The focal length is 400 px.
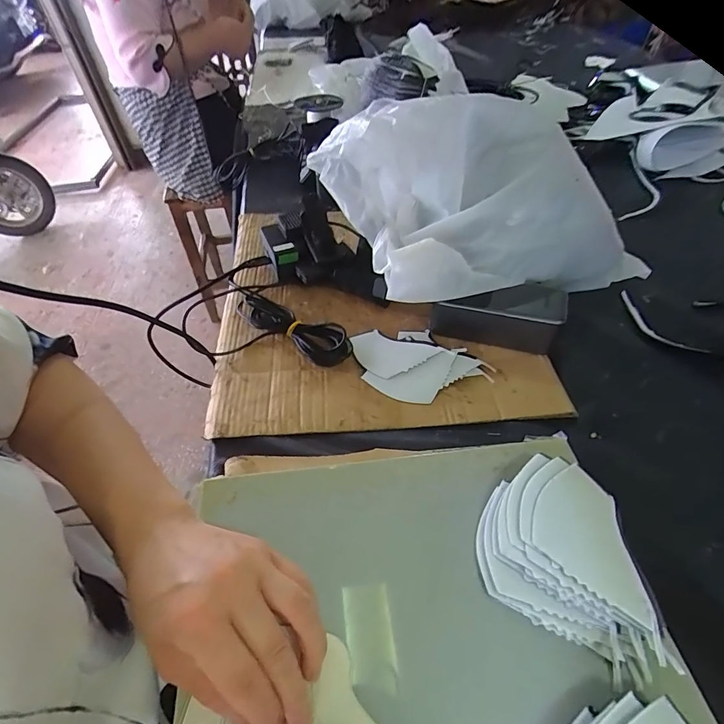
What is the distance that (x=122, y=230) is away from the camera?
6.711 feet

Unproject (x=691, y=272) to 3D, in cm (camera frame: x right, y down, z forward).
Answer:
(41.6, -11.0, 53.7)

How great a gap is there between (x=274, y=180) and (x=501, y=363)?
1.745ft

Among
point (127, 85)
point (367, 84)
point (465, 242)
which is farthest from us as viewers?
point (127, 85)

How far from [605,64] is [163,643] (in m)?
1.536

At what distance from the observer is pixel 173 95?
3.322 ft

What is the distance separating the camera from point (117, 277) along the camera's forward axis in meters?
1.743

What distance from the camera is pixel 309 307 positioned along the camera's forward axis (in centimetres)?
50.3

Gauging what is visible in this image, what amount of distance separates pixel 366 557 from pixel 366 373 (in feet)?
0.650

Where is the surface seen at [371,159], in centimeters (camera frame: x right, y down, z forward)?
(0.9, -22.5, 46.4)

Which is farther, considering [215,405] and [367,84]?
[367,84]

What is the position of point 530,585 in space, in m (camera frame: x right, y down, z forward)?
(0.103, 0.138, 0.244)

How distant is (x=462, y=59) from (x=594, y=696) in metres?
1.511

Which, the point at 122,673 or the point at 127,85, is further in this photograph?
the point at 127,85

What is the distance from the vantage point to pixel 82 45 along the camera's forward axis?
2037 mm

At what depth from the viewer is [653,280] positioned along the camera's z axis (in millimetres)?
536

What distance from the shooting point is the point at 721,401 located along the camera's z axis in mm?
403

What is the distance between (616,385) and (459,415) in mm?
167

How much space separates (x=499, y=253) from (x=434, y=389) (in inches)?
6.30

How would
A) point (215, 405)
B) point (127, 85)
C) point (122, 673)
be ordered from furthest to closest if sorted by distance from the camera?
point (127, 85)
point (215, 405)
point (122, 673)

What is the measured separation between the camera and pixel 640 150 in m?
0.740

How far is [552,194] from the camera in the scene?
1.527ft
